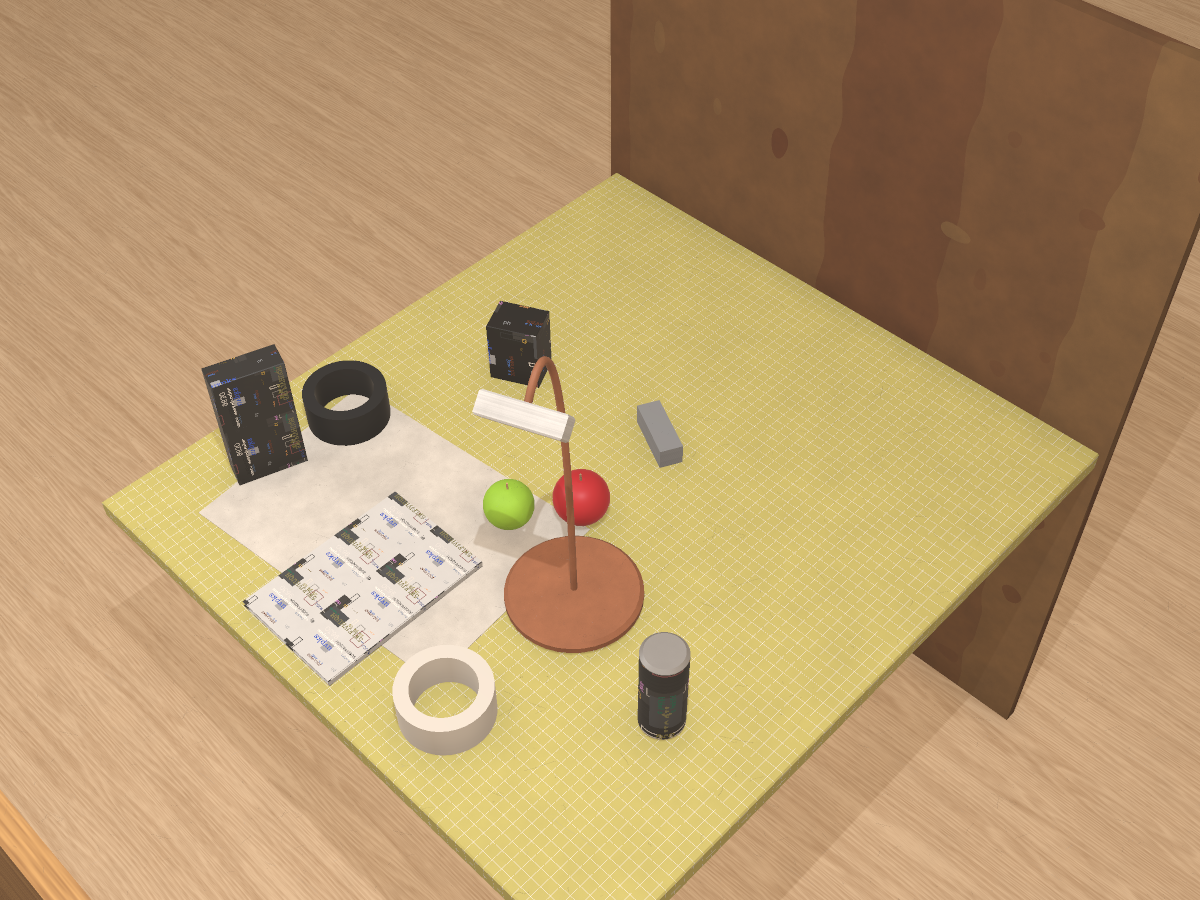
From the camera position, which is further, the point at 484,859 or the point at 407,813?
the point at 407,813

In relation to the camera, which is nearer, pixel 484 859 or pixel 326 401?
pixel 484 859

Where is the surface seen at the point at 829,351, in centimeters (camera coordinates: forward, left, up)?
(195.3, -31.3, 13.4)

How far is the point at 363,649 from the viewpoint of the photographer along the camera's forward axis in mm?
1620

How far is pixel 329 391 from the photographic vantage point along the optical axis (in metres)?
1.88

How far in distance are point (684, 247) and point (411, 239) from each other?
1138 millimetres

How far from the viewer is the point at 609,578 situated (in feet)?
5.49

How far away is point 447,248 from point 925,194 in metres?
1.48

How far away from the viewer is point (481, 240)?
10.143 feet

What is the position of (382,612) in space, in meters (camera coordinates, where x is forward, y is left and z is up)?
(1.654, 0.251, -0.188)

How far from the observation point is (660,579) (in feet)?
5.56

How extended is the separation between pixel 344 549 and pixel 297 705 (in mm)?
688

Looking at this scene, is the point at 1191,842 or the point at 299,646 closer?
the point at 299,646

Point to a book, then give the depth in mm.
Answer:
[362,587], 1678 mm

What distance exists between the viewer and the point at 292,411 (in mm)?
1754

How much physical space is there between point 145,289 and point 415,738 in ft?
5.81

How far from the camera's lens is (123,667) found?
7.753ft

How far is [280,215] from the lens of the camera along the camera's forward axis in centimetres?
315.5
